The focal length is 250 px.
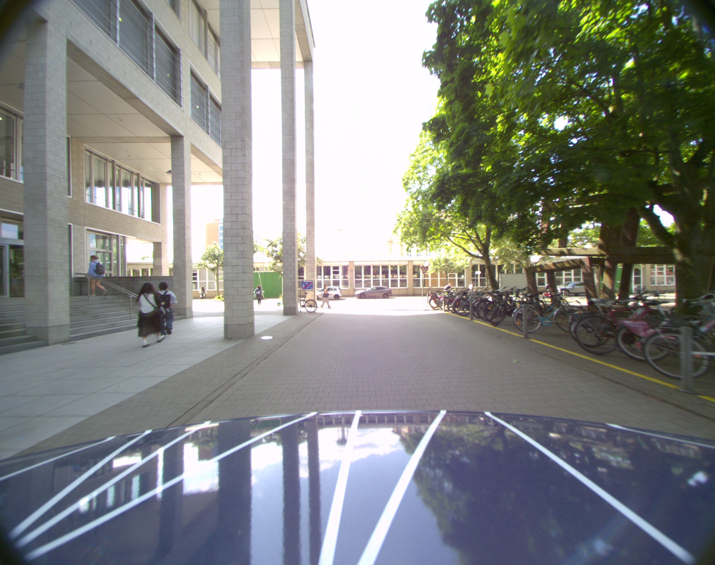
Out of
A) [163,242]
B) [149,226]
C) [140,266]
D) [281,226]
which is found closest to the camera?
[281,226]

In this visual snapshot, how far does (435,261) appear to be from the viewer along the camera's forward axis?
28597 millimetres

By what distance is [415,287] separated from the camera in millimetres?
33186

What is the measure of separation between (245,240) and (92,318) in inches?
284

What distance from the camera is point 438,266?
28.2 meters

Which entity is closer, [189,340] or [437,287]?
[189,340]

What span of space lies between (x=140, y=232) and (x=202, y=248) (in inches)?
522

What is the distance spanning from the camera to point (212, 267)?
33.8 meters

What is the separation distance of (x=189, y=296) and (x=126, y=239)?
699 cm

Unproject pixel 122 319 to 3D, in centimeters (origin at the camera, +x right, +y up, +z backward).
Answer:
(-924, -134, -980)

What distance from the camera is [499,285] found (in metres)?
17.0

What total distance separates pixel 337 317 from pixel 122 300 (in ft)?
32.1

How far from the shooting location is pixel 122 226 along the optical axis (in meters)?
14.8

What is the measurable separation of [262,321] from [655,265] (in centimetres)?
1431

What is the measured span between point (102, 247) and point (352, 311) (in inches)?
584

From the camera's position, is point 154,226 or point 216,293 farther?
point 216,293

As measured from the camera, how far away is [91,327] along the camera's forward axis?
8544 millimetres

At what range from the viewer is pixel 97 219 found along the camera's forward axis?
13.4 metres

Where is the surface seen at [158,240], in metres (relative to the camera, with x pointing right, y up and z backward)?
(-13.88, 3.08, -17.37)

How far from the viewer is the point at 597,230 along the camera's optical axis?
4.21 metres

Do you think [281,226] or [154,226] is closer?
[281,226]

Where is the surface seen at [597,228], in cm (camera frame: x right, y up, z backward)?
(405, 97, -426)

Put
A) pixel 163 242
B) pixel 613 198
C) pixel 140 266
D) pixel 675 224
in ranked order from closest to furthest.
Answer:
pixel 613 198 < pixel 675 224 < pixel 163 242 < pixel 140 266
